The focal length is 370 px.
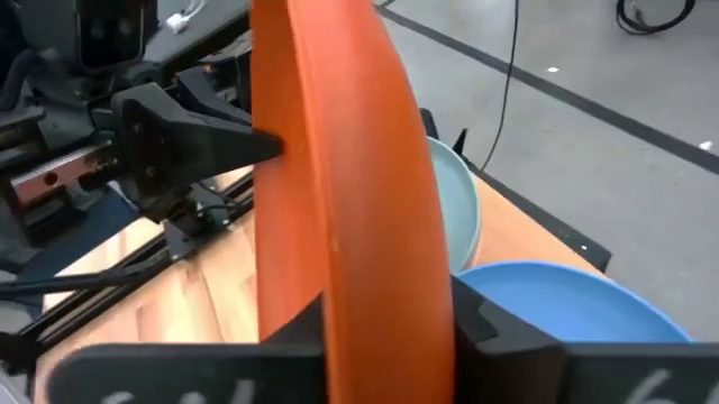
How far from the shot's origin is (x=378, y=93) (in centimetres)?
6.5

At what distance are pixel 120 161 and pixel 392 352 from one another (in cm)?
19.4

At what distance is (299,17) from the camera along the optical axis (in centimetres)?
6.9

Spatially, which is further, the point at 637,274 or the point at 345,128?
the point at 637,274

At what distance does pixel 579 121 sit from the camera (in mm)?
1623

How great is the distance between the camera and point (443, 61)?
7.311 ft

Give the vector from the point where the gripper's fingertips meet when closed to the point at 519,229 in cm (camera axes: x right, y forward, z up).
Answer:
(13.7, 22.1, -0.5)

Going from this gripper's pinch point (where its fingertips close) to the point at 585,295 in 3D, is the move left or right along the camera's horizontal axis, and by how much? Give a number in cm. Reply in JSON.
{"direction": "right", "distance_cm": 14.2}

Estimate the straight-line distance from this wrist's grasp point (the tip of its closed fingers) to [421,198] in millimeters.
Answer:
48

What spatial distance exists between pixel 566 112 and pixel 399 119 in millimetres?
1919

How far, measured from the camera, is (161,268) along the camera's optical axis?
0.660 meters

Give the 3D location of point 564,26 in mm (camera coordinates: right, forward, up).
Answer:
(1175, 2040, 1010)

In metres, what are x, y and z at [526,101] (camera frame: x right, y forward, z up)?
(0.840, 1.798, 0.510)

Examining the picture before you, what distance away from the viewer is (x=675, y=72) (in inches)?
63.14

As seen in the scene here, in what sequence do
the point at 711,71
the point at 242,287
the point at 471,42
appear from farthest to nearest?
the point at 471,42
the point at 711,71
the point at 242,287

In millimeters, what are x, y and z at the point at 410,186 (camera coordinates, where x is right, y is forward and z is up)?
(9, 63, 3)

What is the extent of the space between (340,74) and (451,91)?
2.132m

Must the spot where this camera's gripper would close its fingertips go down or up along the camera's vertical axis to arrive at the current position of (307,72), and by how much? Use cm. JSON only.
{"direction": "up", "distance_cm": 4.1}

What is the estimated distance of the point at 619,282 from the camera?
46.80 inches

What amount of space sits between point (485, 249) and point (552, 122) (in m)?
1.604

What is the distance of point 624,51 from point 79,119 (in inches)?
89.62

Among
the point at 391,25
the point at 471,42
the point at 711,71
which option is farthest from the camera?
the point at 391,25

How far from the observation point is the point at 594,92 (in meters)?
1.690

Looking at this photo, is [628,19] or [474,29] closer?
[628,19]

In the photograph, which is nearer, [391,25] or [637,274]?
[637,274]

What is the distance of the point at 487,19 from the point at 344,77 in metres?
2.691

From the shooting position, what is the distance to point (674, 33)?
5.695 feet
